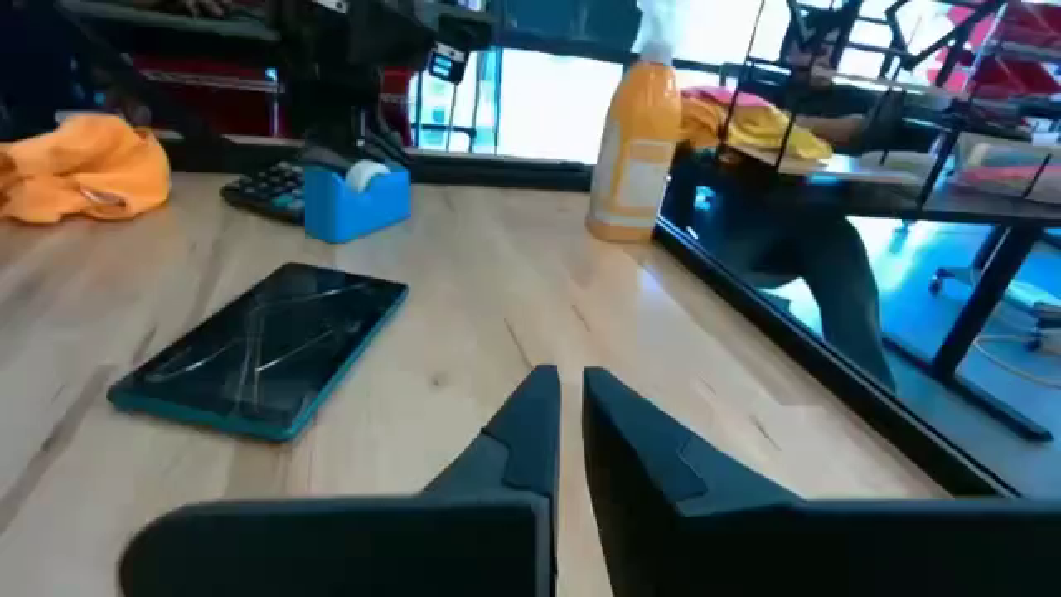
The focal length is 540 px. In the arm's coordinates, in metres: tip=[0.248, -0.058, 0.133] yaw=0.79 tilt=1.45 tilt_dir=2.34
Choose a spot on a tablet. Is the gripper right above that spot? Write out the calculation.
Tablet: at (244, 378)
Going straight down, the gripper lands: below the picture
Error right in the picture ≈ -0.159 m
Error up in the picture ≈ 0.169 m
Picture right, in the arm's axes = (cos(yaw), sin(yaw)) = (cos(0.79), sin(0.79)) = (0.704, 0.710)
Picture up, in the arm's axes = (-sin(yaw), cos(yaw)) = (-0.710, 0.704)
Move = error right * picture right + error up * picture up = -0.159 * (0.704, 0.710) + 0.169 * (-0.710, 0.704) = (-0.232, 0.006) m
New position = tip + move = (0.248, -0.058) + (-0.232, 0.006) = (0.016, -0.052) m
Length of the move = sqrt((-0.232)^2 + 0.006^2) = 0.232 m
Lined up (within 0.02 m)? 0.232 >= 0.02, so no
